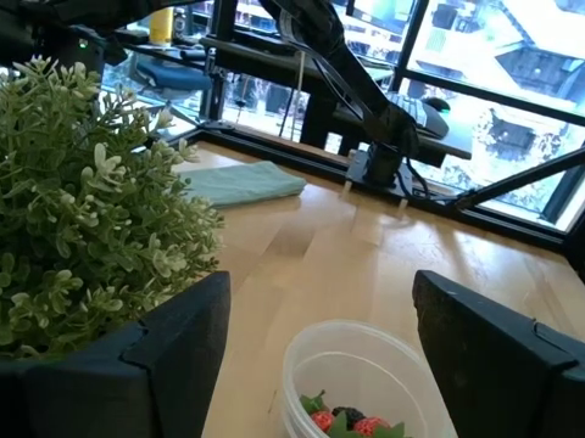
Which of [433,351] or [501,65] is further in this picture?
[501,65]

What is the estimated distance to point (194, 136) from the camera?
776 millimetres

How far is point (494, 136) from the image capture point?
3.17m

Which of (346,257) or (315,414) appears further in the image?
(346,257)

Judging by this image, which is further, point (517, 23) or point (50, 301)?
point (517, 23)

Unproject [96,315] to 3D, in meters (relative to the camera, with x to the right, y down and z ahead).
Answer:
(-0.089, 0.044, 0.176)

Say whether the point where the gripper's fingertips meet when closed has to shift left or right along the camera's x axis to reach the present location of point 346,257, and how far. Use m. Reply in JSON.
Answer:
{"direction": "right", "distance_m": 0.064}

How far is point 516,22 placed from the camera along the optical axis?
2883mm

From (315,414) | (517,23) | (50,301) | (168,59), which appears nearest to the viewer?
(50,301)

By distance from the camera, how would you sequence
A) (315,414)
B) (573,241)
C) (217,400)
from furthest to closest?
1. (573,241)
2. (217,400)
3. (315,414)

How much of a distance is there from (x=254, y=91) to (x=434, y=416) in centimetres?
287.0

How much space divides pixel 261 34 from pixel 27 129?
108.2 centimetres

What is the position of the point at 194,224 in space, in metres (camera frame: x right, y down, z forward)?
(-0.055, 0.003, 0.222)

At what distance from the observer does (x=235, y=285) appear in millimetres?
426

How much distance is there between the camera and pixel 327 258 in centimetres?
51.6

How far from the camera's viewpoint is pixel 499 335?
69 millimetres

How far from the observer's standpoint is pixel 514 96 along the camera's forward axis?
3065 mm

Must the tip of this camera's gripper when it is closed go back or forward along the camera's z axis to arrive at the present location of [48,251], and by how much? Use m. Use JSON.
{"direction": "forward", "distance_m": 0.065}

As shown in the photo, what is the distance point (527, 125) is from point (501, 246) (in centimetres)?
293.8

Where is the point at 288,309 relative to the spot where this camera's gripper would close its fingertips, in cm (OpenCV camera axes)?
(-1.3, 7.5, 30.2)

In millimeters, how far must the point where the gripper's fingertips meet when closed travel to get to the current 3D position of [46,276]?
127

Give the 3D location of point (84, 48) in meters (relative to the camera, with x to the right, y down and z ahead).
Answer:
(-0.204, -0.168, 0.382)

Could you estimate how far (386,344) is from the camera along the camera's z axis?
0.28 metres

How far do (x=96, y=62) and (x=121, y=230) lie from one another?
11.44 inches

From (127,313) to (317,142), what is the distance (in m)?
0.96

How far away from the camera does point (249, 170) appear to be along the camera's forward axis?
0.67 metres

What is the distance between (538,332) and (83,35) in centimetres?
43.8
